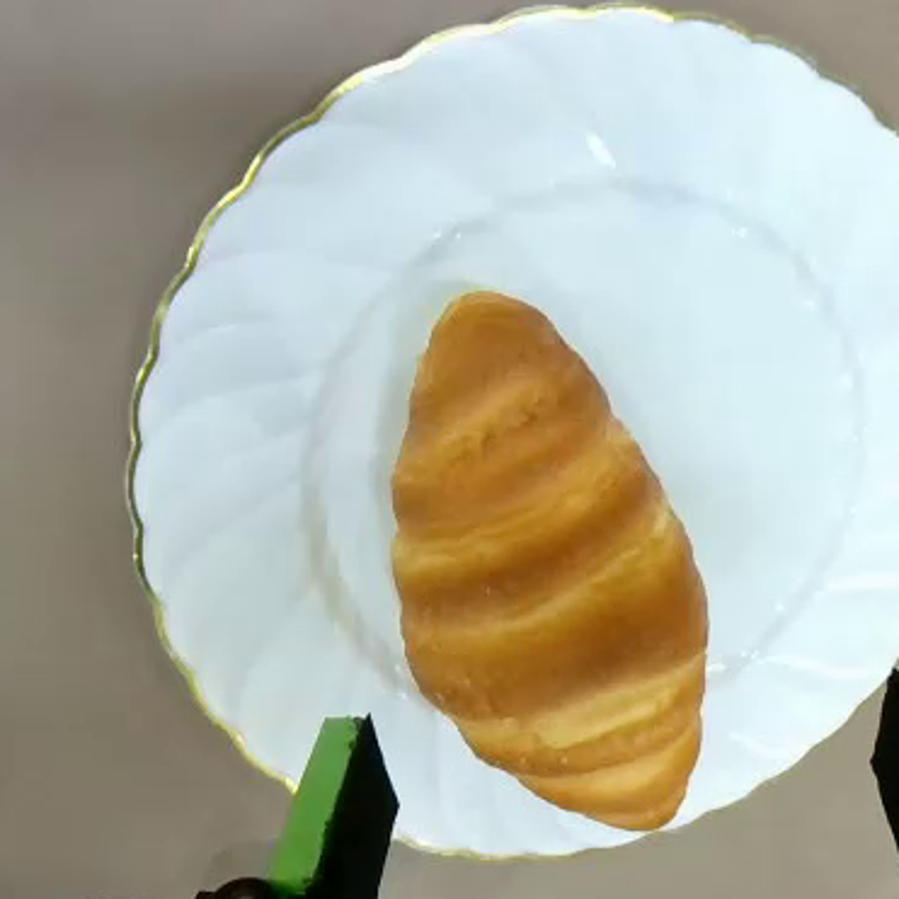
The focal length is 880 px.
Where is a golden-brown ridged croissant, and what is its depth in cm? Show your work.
Pixel: (546, 560)
Endpoints: (393, 560), (694, 560)
Size in pixels = 694 - 393 = 301 px
Real size ≈ 6.6 cm
Depth = focal length * real size / size in pixels = 880 * 6.6 / 301 = 19.3 cm
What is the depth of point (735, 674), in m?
0.25
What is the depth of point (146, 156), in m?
0.16
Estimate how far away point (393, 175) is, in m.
0.17
